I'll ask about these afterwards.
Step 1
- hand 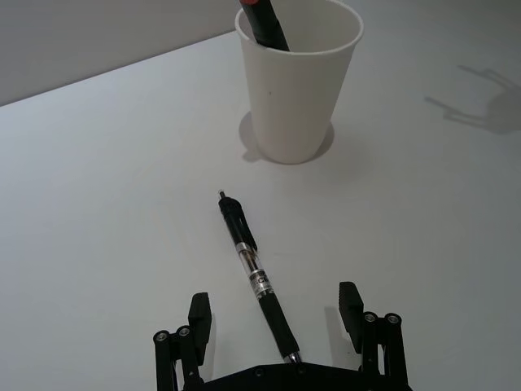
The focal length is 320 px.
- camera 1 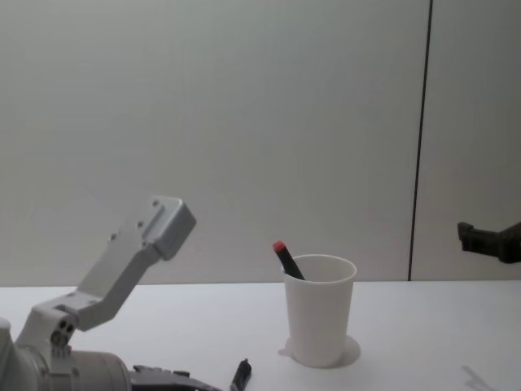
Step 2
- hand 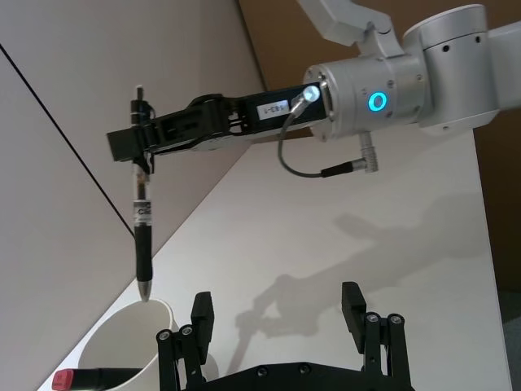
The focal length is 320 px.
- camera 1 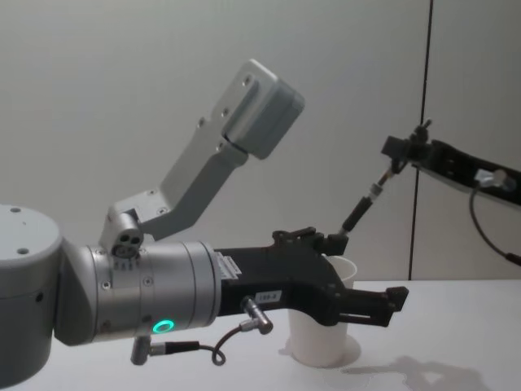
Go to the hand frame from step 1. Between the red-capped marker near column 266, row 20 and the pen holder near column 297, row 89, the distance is 52 mm.
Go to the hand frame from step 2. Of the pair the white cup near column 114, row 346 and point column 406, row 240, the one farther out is point column 406, row 240.
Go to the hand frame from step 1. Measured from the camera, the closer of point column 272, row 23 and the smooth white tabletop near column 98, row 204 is point column 272, row 23.
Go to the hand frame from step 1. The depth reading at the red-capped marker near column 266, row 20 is 183 mm.
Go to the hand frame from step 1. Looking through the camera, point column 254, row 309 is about 214 mm away.
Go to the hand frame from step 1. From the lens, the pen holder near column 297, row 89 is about 221 mm away.
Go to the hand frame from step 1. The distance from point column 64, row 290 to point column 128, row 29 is 299 mm.
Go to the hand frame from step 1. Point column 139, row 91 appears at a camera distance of 360 mm.
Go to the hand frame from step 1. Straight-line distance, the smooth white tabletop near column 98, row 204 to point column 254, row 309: 152 mm.
